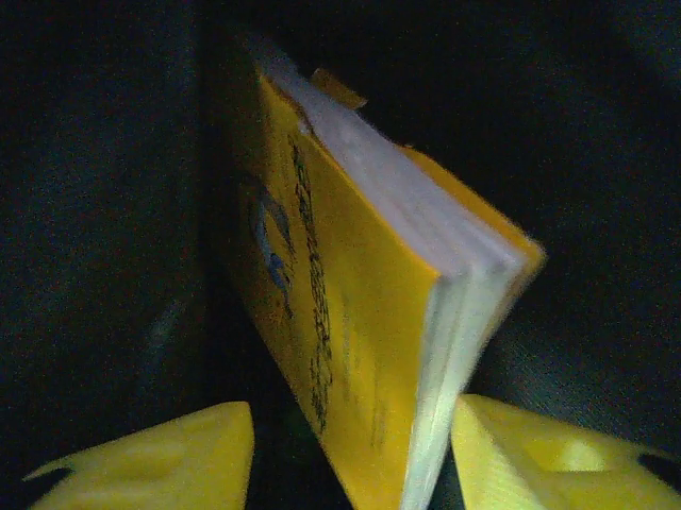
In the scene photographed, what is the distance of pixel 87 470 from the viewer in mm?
63

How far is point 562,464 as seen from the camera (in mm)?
71

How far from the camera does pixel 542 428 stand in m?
0.072

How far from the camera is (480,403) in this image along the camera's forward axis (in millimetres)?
84

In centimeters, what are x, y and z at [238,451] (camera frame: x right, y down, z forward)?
(-2.1, 4.0, 8.4)

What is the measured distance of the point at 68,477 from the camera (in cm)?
6.2

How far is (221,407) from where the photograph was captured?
86 millimetres

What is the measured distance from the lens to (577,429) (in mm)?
71

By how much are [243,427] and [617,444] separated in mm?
68

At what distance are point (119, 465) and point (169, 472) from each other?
0.011 m

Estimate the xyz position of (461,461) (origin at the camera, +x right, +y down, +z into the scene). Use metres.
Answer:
(0.025, 0.044, 0.087)

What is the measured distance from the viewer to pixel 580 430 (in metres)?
0.070

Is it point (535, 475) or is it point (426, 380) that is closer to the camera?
point (535, 475)

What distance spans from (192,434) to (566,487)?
6.1cm

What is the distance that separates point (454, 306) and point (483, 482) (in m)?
0.033

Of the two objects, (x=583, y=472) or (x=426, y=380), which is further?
(x=426, y=380)
